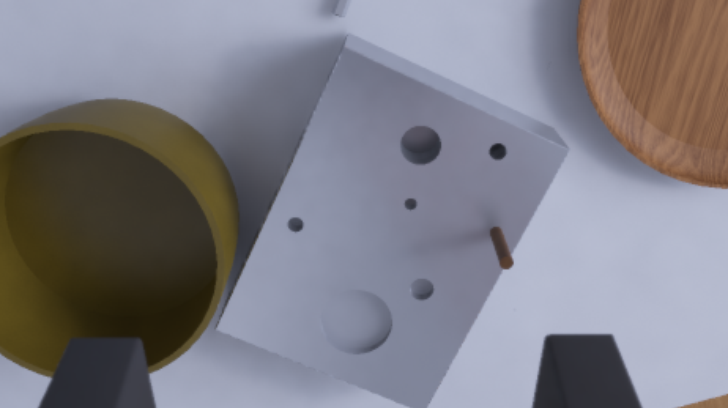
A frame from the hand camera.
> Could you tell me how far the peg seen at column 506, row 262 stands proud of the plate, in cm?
2.7
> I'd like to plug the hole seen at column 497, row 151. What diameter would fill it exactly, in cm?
0.7
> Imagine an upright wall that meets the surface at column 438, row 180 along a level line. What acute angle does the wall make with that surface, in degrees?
90
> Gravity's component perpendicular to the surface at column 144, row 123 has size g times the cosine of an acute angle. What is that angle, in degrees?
88
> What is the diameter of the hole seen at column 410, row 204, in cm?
0.5
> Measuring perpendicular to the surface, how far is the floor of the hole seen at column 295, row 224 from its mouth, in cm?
0.6
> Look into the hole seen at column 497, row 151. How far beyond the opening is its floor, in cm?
1.2
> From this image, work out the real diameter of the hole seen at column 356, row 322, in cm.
2.8
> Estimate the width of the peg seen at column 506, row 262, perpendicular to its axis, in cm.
0.5
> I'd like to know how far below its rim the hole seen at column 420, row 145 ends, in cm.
1.5
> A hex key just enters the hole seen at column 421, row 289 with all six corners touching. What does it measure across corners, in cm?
0.9
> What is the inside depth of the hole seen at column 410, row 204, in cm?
0.5
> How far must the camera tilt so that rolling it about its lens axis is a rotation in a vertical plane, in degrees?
69
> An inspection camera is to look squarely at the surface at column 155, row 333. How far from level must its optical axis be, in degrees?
3
